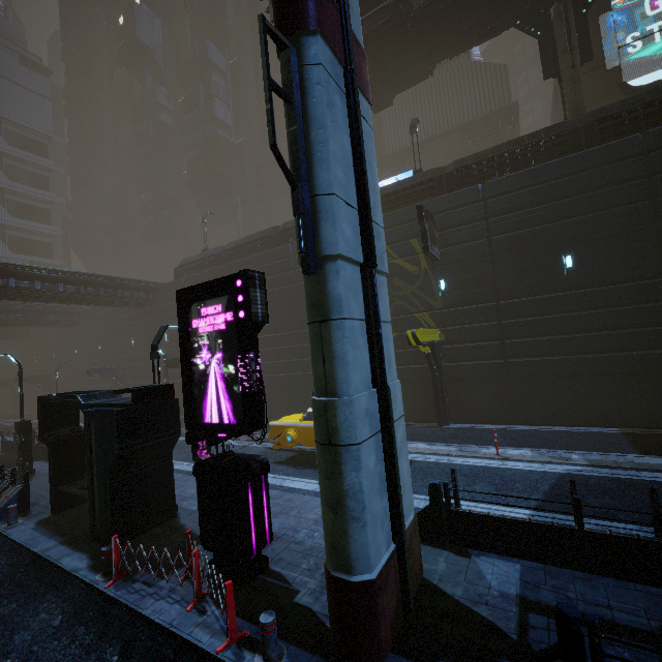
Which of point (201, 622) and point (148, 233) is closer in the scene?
point (201, 622)

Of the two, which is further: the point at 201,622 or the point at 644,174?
the point at 644,174

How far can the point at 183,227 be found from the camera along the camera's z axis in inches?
2031

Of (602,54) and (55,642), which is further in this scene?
(602,54)

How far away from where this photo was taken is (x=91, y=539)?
28.2 ft

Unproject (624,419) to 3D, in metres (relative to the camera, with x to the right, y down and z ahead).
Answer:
(12.22, 3.69, 13.80)

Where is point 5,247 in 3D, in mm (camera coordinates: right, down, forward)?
(-51444, -13168, 52344)

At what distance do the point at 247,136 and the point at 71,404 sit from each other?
148 feet

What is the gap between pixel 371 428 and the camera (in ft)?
16.4

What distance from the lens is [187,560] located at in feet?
22.3

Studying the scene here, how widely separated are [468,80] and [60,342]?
53681mm

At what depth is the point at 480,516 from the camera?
6754 millimetres

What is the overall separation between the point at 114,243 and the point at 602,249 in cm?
6543

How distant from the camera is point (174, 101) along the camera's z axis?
5331 cm

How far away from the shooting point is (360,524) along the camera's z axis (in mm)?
4535

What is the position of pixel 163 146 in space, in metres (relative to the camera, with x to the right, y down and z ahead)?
(-25.38, -28.05, 50.28)

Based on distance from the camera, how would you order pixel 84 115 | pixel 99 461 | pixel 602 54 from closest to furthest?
pixel 99 461
pixel 602 54
pixel 84 115

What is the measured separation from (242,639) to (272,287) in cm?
2012

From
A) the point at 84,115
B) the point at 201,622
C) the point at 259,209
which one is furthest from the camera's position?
the point at 84,115

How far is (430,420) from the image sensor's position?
17891mm

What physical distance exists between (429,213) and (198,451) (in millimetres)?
14488

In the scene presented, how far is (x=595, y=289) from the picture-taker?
14.2 metres

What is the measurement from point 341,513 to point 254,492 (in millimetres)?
2687
